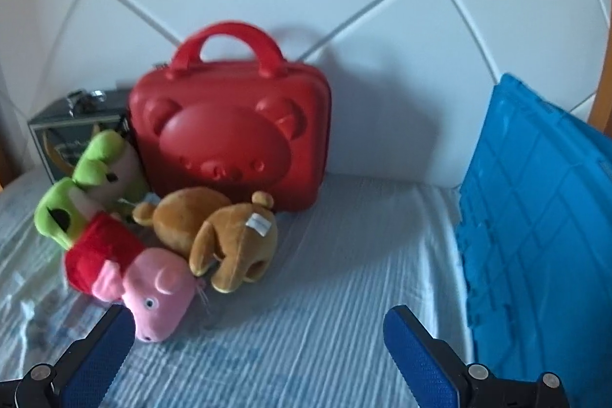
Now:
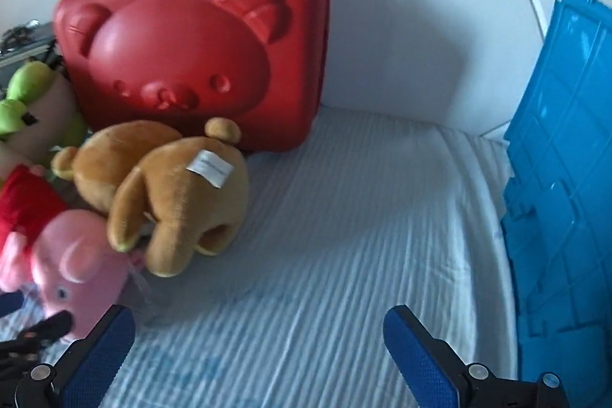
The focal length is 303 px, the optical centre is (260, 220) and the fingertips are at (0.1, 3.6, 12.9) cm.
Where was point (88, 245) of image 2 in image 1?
[171, 270]
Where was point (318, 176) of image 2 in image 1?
[323, 228]
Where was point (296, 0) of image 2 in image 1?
[310, 110]
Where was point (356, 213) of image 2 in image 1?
[350, 254]
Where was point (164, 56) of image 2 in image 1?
[220, 145]
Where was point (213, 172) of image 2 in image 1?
[260, 226]
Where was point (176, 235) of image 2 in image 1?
[237, 265]
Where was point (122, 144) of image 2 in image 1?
[193, 204]
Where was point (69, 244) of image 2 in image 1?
[157, 269]
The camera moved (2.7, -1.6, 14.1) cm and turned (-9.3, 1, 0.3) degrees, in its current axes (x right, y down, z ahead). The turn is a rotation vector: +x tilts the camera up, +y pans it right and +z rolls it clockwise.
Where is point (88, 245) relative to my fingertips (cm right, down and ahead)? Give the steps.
Same point in image 1: (171, 270)
Lens distortion: too large to triangulate
Depth ~ 20.3 cm
Right of the camera ~ -13.1 cm
Down from the camera ~ 1.9 cm
From the fingertips = (right, down, depth) - fingertips = (-13.1, 1.9, 20.3) - (0.1, 3.6, 12.9) = (-13.2, -1.7, 7.4) cm
If I closed now, would that point be between the fingertips? no
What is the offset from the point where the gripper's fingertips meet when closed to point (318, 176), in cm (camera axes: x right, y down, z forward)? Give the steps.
Same point in image 1: (323, 228)
Lens distortion: small
Corrected for the turn = (323, 228) rotated by (9.3, -1, -0.3) degrees = (318, 178)
Shift in y = 178 - 176 = 2 px, too small to triangulate
Depth ~ 36.4 cm
Right of the camera ~ 7.1 cm
Down from the camera ~ -5.5 cm
From the fingertips = (right, down, depth) - fingertips = (7.1, -5.5, 36.4) - (0.1, 3.6, 12.9) = (7.0, -9.1, 23.5) cm
If I closed now, would that point be between the fingertips? no
